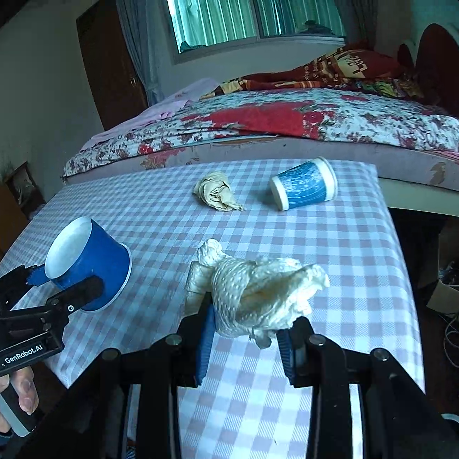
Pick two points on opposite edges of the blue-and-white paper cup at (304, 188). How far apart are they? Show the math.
Physical size ≈ 5.8 cm
Endpoints: (296, 166), (311, 204)
Apparent size = √((311 - 296)² + (204 - 166)²) = 41 px
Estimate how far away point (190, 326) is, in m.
0.09
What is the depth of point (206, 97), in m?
1.09
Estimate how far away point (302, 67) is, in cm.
110.8
